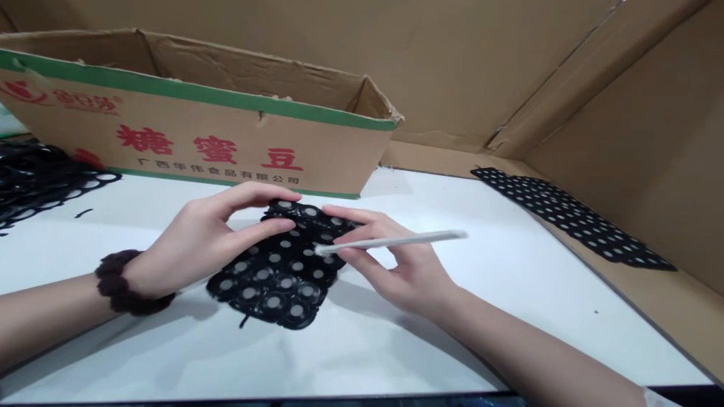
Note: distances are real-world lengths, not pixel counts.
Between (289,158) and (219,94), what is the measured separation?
0.348 feet

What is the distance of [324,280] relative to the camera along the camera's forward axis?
22.2cm

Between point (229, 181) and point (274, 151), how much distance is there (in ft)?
0.316

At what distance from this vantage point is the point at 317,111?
0.721 ft

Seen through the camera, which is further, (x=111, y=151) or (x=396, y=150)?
(x=396, y=150)

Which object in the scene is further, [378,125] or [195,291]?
[378,125]

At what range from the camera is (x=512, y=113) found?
0.576m

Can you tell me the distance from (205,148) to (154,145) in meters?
0.061

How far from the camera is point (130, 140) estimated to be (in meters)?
0.227

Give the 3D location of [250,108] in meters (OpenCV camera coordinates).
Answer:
(-0.110, -0.125, 0.207)

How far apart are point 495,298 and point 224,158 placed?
383 mm

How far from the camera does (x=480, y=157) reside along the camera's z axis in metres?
0.647

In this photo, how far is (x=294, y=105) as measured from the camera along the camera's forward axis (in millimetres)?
213

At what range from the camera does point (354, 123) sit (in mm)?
234

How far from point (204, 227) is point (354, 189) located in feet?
0.756

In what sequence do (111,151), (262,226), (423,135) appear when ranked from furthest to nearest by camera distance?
1. (423,135)
2. (111,151)
3. (262,226)

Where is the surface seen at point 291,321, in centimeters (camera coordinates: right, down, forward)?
(-6.1, 13.3, 19.0)

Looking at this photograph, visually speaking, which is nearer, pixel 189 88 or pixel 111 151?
pixel 189 88

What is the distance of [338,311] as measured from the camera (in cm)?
20.8

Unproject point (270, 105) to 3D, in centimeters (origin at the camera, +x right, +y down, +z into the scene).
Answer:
(-9.0, -12.8, 20.7)

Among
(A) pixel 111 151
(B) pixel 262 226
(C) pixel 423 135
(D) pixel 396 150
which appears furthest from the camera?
(C) pixel 423 135

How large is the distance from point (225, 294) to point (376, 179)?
1.072ft

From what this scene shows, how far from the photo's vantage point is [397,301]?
16.5 centimetres
